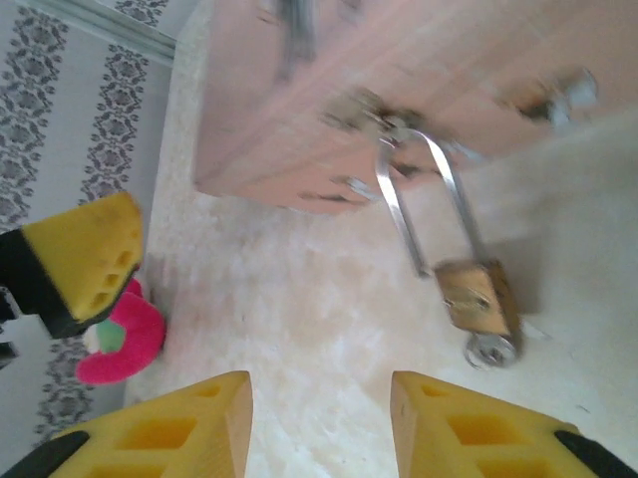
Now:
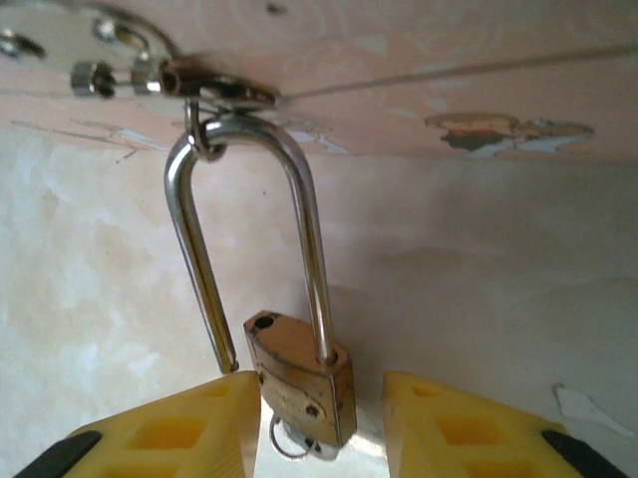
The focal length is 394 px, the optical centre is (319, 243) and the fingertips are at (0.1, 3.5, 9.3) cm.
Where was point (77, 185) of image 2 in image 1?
[325, 240]
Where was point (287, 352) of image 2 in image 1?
[455, 271]
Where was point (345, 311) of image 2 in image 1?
[506, 256]
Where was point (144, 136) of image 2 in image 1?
[363, 185]
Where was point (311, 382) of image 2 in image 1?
[471, 277]
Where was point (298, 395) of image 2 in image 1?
[469, 296]
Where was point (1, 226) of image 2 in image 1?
[284, 280]
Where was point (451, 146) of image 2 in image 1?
[538, 123]
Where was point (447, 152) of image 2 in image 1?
[540, 131]
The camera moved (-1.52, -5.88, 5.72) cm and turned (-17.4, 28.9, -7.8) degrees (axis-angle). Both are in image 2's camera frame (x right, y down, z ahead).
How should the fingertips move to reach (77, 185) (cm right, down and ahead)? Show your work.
Match in image 1: (325, 240)
Lens distortion: small
With the camera's turn undone = (325, 240) rotated by (17.4, -28.9, 7.8) degrees = (112, 90)
Parallax in y = 90 - 185 = -95 px
Pixels from centre = 90 - 243 = -153 px
Depth = (focal length * move down - pixels from centre * move ahead) / parallax = (394 * (-5.88) - (-153) * 5.72) / (-95) = (-2316.72 - (-875.16)) / (-95) = -1441.56 / (-95) = 15.2 cm
Right of the camera ~ -9.5 cm
Down from the camera ~ -2.3 cm
From the fingertips = (right, down, depth) - fingertips = (-9.5, -2.3, 15.2) - (0.1, 3.5, 9.3) = (-9.6, -5.8, 5.9) cm
Between the fingers? no
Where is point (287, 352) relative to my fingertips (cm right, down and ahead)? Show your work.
Match in image 1: (455, 271)
Lens distortion: small
With the camera's turn undone = (455, 271) rotated by (17.4, -28.9, 7.8) degrees = (254, 153)
Parallax in y = 153 - 352 = -199 px
Pixels from centre = 153 - 243 = -90 px
Depth = (focal length * move down - pixels from centre * move ahead) / parallax = (394 * (-5.88) - (-90) * 5.72) / (-199) = (-2316.72 - (-514.8)) / (-199) = -1801.92 / (-199) = 9.1 cm
Right of the camera = (x - centre x) * depth / focal length = (287 - 319) * 9.1 / 394 = -0.7 cm
Down from the camera = (y - centre y) * depth / focal length = (352 - 243) * 9.1 / 394 = 2.5 cm
From the fingertips = (right, down, depth) - fingertips = (-0.7, 2.5, 9.1) - (0.1, 3.5, 9.3) = (-0.8, -1.0, -0.2) cm
Between the fingers? maybe
